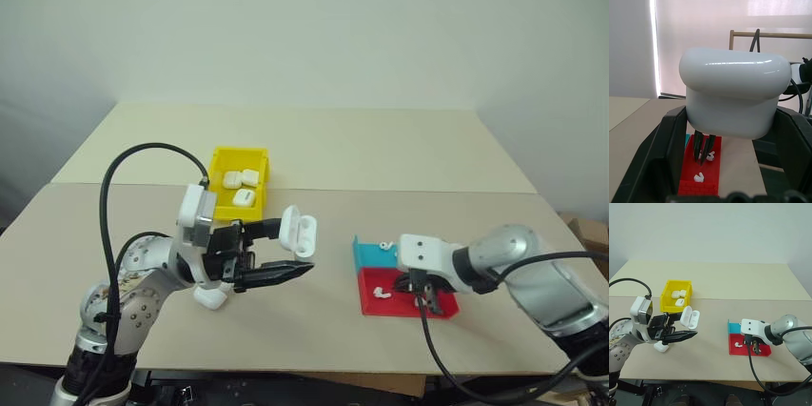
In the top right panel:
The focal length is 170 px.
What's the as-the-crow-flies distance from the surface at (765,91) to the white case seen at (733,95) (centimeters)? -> 1.5 cm.
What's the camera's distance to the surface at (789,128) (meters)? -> 0.076 m.
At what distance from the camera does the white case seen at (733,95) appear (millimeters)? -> 79 mm.
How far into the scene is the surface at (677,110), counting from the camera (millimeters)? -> 93 mm.
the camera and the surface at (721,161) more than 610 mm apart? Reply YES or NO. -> NO.
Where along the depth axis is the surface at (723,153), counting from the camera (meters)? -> 0.361 m.
